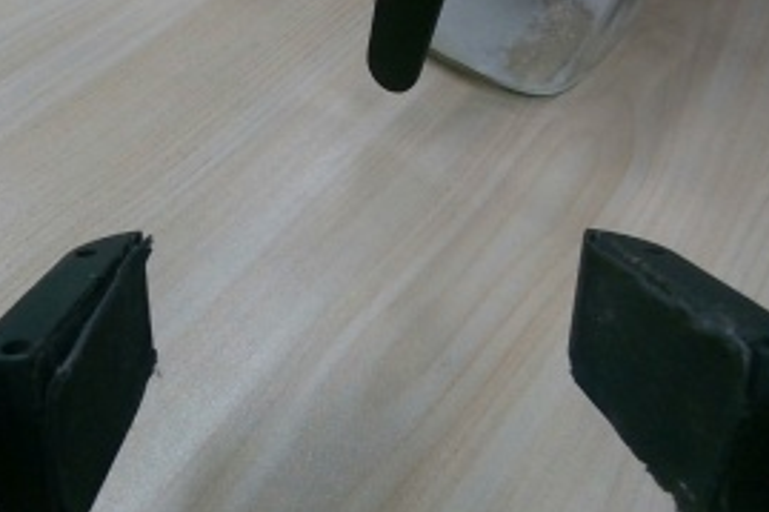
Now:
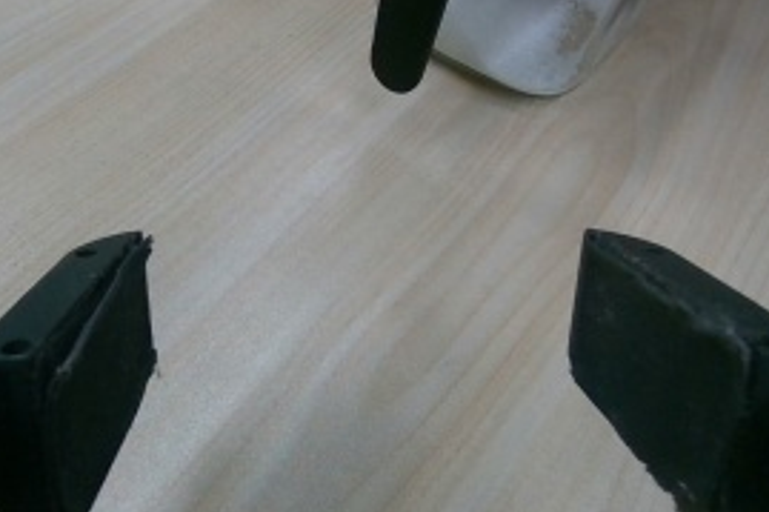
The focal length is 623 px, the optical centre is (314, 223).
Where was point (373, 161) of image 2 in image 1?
[370, 160]
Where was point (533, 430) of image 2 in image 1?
[530, 431]
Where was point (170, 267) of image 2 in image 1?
[165, 267]
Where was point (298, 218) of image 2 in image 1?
[295, 218]
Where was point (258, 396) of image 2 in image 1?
[254, 396]
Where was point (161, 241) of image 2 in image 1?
[158, 241]
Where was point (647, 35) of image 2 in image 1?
[645, 34]
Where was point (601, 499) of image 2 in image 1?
[599, 500]
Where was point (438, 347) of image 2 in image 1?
[435, 347]
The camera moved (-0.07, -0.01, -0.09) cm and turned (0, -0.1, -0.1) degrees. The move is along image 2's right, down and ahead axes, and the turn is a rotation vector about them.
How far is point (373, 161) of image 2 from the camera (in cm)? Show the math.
Match in image 1: (370, 160)
Lens distortion: small
With the camera's turn undone = (370, 160) rotated by (0, 0.1, 0.1) degrees = (371, 160)
Parallax in x = 371 − 373 = -2 px, too small to triangulate
Estimated depth ≈ 17.6 cm
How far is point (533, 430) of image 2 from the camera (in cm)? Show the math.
Match in image 1: (530, 431)
Lens distortion: small
With the camera's turn undone = (530, 431) rotated by (0, 0.1, 0.1) degrees = (531, 432)
Parallax in x = 531 − 533 = -2 px, too small to triangulate
Estimated depth ≈ 13.4 cm
